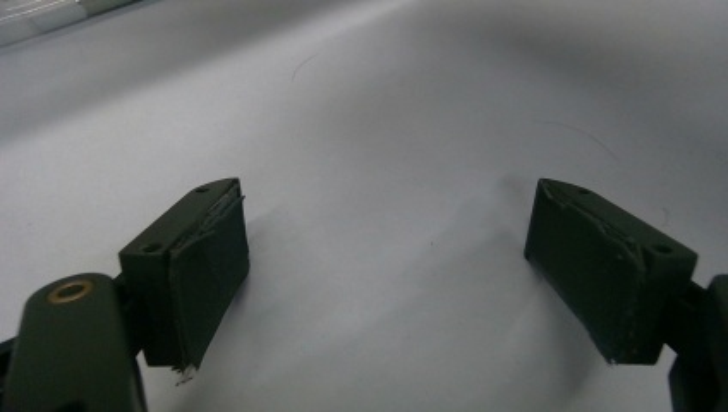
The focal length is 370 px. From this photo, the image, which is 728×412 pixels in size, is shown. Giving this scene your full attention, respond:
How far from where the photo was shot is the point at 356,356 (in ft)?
0.283

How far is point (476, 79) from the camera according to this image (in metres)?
0.129

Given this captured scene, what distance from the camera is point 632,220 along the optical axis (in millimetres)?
66

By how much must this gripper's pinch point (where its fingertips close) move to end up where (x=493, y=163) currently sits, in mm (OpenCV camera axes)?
(29, -19, 0)

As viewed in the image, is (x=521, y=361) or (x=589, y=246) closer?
(x=589, y=246)

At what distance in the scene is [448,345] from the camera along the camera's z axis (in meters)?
0.089

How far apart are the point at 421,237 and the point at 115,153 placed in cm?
9.6

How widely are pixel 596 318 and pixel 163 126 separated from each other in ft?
0.415

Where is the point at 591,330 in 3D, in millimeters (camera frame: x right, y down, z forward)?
(43, 23, 69)

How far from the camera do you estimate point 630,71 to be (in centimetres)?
13.1

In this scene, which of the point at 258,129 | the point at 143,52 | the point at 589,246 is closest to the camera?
the point at 589,246

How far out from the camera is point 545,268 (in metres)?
0.083

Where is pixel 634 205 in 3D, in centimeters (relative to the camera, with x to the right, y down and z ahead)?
(7.3, 0.0, 9.9)

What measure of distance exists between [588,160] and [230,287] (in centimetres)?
10.7

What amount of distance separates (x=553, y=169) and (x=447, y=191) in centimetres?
3.1

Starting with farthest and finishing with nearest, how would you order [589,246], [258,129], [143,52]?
[143,52], [258,129], [589,246]

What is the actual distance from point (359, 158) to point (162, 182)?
0.055 m

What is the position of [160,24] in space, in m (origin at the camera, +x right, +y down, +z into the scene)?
(-0.076, -0.068, 0.140)

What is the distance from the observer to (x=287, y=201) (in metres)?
0.097

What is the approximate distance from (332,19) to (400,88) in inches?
1.68

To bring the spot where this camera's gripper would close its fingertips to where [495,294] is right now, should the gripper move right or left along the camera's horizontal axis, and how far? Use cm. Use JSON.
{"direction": "right", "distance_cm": 2.3}

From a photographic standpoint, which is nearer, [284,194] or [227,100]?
[284,194]

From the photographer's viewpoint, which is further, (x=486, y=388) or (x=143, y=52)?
(x=143, y=52)

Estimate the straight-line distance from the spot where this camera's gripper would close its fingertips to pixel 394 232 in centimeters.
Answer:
1.0

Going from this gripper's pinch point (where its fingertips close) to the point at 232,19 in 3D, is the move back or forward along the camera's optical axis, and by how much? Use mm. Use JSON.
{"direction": "forward", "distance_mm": 29}

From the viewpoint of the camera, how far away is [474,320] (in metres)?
0.092

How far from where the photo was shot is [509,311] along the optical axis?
9.3 centimetres
